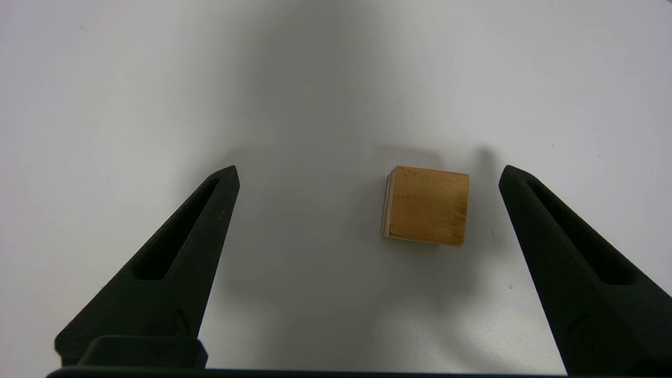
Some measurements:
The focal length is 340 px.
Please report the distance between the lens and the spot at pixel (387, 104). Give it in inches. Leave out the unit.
6.4
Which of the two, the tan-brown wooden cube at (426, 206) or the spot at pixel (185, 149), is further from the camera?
spot at pixel (185, 149)
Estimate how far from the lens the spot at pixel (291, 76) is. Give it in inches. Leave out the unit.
6.4
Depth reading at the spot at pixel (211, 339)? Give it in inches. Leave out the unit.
5.3
